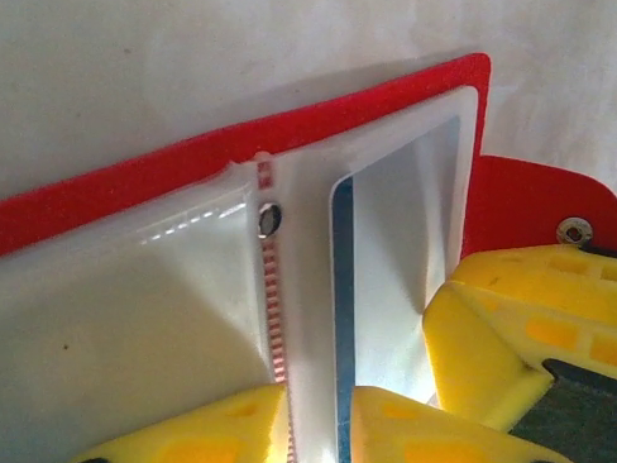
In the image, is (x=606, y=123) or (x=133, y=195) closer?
(x=133, y=195)

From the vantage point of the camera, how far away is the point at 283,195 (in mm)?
84

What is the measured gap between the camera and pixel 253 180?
0.260ft

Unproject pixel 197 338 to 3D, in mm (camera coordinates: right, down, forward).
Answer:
(-17, 17, 78)

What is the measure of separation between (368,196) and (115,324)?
0.174 ft

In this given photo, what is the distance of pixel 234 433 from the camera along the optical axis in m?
0.071

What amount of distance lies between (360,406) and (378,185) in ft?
0.142

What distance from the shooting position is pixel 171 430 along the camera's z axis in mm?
72

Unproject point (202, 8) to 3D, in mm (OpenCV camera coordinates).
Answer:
(-15, -32, 70)

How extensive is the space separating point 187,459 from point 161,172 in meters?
0.041

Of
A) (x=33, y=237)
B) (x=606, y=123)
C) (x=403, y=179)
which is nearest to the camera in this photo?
(x=33, y=237)

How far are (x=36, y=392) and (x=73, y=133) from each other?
3.3cm

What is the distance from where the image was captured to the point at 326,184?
3.48 inches

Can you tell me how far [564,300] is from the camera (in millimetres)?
127

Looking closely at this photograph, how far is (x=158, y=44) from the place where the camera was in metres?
0.068

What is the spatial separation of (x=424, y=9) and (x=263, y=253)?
65 millimetres

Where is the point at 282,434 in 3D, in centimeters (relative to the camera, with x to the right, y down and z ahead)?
(-0.4, 3.3, 8.2)

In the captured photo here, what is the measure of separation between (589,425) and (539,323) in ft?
0.083

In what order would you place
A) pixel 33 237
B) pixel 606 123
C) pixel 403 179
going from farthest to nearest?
pixel 606 123
pixel 403 179
pixel 33 237

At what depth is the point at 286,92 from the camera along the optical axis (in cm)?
8.6

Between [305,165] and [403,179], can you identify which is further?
[403,179]

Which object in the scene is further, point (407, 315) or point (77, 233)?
point (407, 315)

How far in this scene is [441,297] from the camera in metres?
0.127
